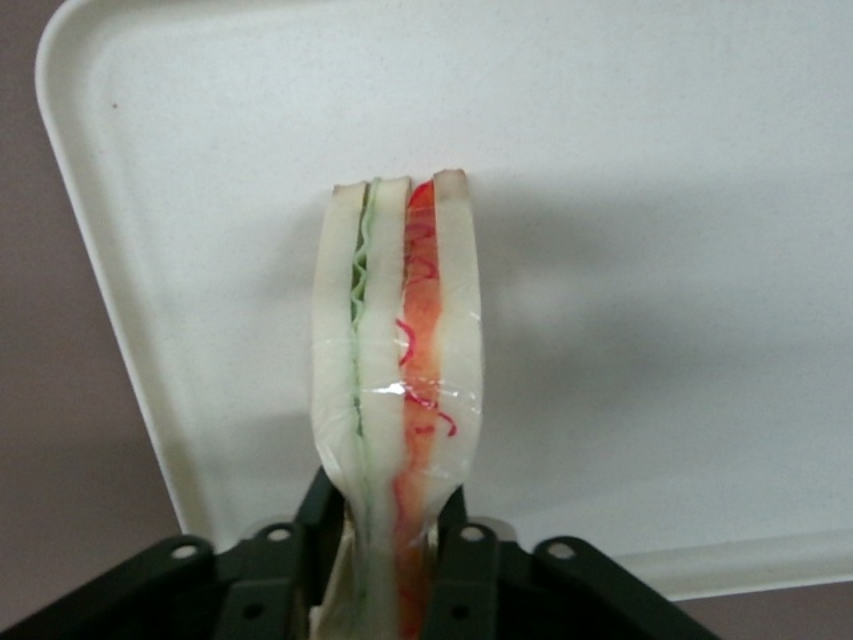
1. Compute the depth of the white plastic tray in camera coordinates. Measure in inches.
about 7.4 inches
